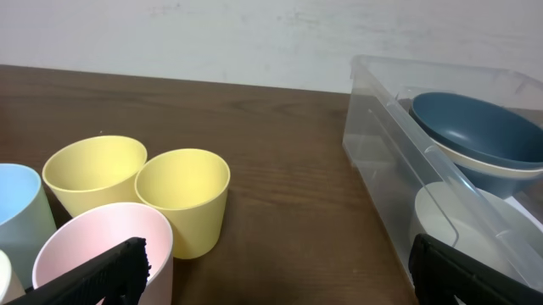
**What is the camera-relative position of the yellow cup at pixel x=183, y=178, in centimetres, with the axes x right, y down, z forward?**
(-9.0, 2.5, 27.4)

